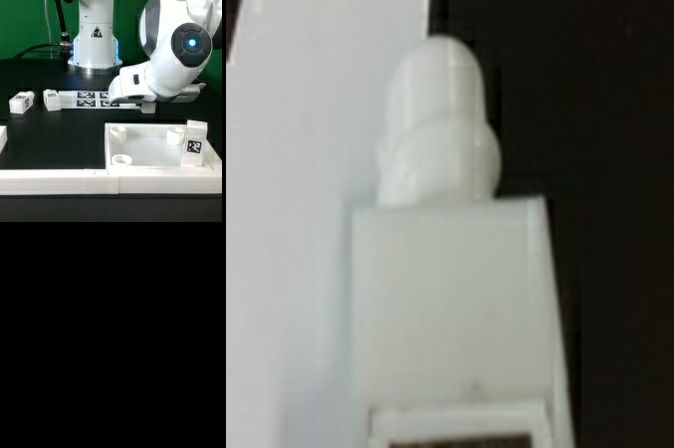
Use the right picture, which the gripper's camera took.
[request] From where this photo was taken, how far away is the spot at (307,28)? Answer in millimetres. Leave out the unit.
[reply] 139
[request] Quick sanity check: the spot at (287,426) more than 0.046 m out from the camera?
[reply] Yes.
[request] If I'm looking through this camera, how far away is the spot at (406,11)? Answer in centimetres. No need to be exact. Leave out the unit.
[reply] 14
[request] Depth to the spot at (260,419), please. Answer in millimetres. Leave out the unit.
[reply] 104
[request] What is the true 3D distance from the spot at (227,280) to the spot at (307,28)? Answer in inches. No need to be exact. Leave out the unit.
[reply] 2
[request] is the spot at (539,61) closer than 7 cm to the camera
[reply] No.
